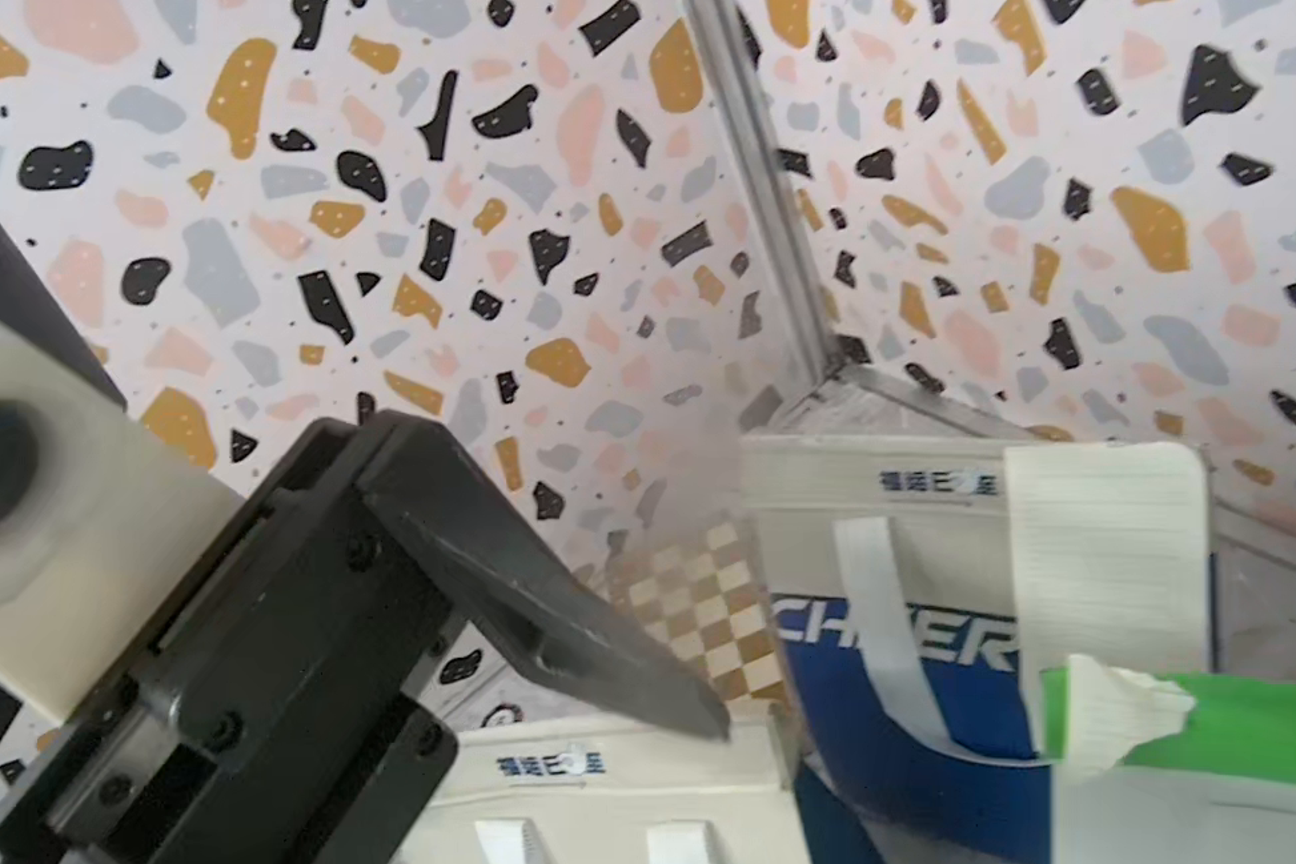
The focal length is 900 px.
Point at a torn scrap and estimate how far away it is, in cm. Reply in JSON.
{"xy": [1107, 712], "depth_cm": 27.4}
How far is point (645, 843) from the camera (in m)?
0.36
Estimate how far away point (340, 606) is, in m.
0.17
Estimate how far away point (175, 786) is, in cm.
16.8
